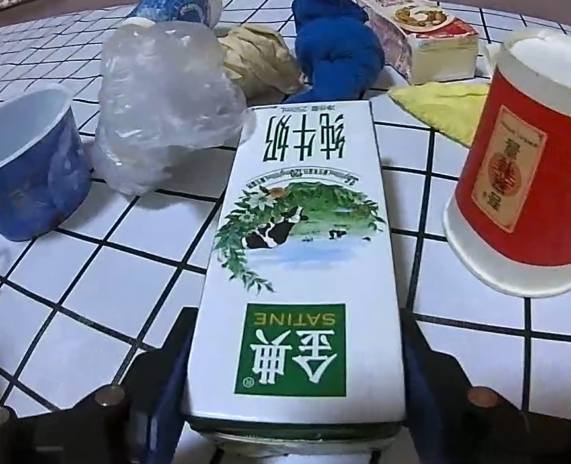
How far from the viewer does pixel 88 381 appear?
5.12 inches

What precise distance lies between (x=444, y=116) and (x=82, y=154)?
197 millimetres

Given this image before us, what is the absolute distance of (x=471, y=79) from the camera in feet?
0.787

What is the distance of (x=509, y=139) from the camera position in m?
0.109

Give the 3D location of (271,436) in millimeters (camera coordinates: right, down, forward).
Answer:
(-4, 50, 91)

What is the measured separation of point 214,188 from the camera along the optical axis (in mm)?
193

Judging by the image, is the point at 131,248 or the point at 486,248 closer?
the point at 486,248

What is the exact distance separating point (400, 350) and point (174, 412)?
0.180 feet

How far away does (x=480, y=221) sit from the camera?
0.134 m

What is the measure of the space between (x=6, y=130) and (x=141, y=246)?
4.96 inches

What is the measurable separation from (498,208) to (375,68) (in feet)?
0.447

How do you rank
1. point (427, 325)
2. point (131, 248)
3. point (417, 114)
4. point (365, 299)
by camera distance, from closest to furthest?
point (365, 299) < point (427, 325) < point (131, 248) < point (417, 114)

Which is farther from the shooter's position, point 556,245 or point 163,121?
point 163,121

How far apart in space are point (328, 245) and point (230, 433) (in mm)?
58

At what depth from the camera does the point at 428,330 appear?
13.1 cm

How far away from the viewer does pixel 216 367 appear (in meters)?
0.094

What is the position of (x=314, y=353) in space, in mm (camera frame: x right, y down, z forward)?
(7, 29, 94)

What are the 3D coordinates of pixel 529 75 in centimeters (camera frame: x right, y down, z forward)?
(6.9, -4.4, 9.4)

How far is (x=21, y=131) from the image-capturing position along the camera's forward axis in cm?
20.3

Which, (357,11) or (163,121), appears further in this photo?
(357,11)

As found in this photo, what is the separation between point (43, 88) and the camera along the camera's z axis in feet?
0.638

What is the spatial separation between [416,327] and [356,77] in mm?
163

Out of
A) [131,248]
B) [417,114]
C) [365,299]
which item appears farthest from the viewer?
[417,114]
